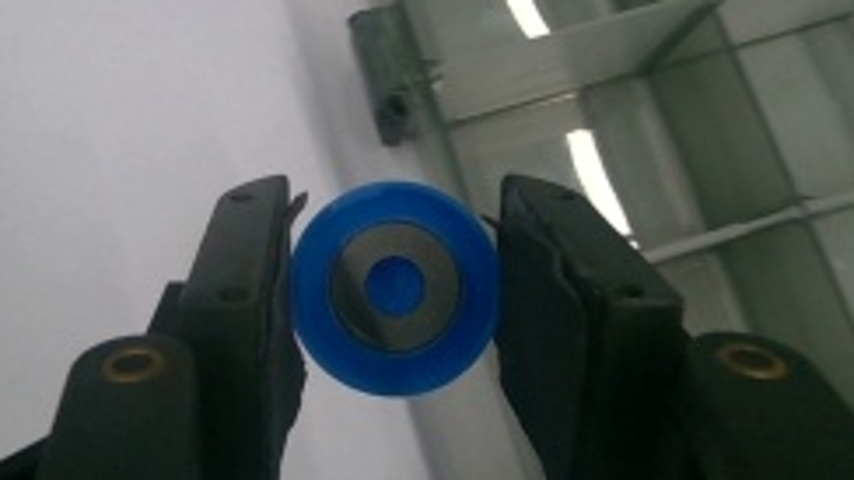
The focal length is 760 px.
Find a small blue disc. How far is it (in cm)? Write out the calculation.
Pixel: (393, 254)
Edge pixels: (395, 183), (395, 394)
Span in pixels = 394 − 183 = 211 px
Physical span ≈ 2.5 cm
Distance = focal length × physical span / span in pixels = 760 × 2.5 / 211 = 9.0 cm
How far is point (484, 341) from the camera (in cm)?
9.0
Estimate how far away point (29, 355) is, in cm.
18.4
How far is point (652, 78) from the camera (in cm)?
19.5
